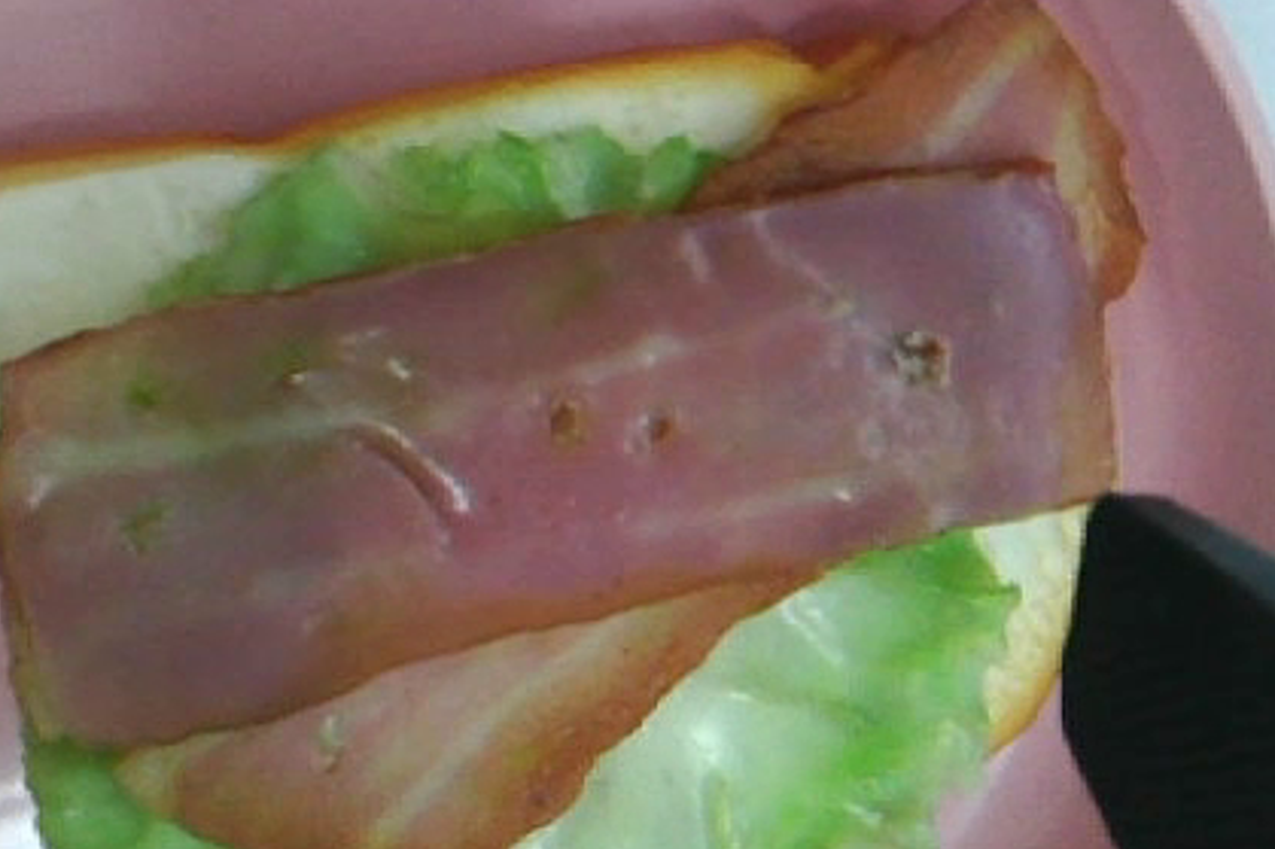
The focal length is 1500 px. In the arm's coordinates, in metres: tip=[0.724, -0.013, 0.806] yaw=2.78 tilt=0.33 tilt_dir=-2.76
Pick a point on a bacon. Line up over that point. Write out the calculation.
Bacon: pixel (266, 503)
Where the gripper would land: (374, 467)
Offset right in the image ≈ -0.011 m
Offset up in the image ≈ -0.003 m
Image right, in the arm's axes = (cos(yaw), sin(yaw)) = (cos(2.78), sin(2.78)) = (-0.935, 0.354)
Image up, in the arm's axes = (-sin(yaw), cos(yaw)) = (-0.354, -0.935)
Move = offset right × image right + offset up × image up = -0.011 × (-0.935, 0.354) + (-0.003) × (-0.354, -0.935) = (0.011, -0.001) m
Goal = tip + move = (0.724, -0.013) + (0.011, -0.001) = (0.735, -0.014) m
Distance to move = √(0.011² + (-0.001)²) = 0.011 m
Lined up before the move (within 0.02 m)? 0.011 < 0.02, so yes
